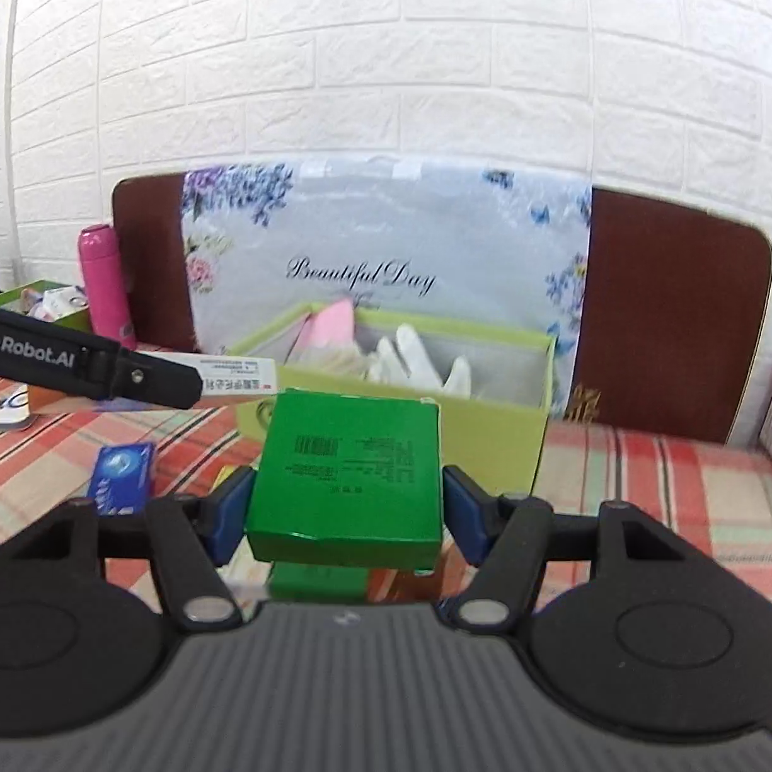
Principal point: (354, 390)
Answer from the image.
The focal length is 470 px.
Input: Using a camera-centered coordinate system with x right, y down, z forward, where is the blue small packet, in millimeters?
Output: (-189, 97, 356)
